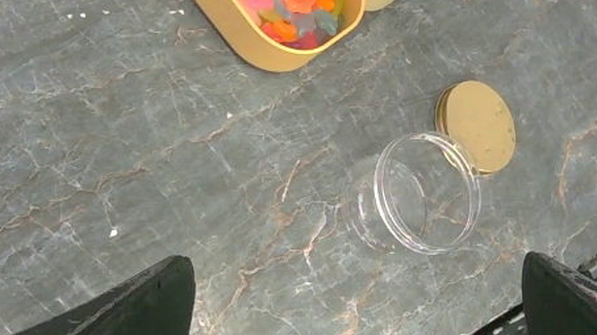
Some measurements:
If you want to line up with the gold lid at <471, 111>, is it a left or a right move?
right
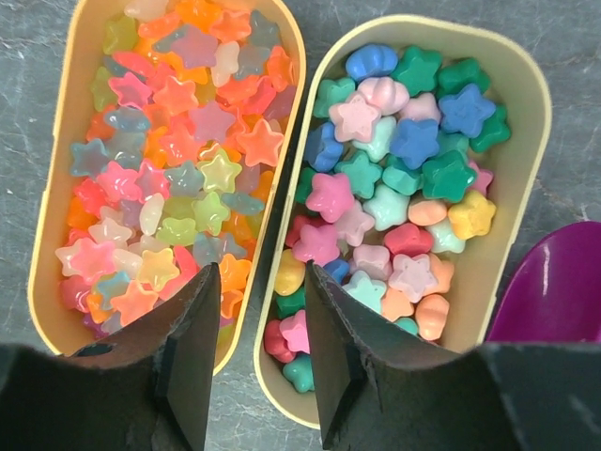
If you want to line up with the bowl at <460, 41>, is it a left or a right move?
right
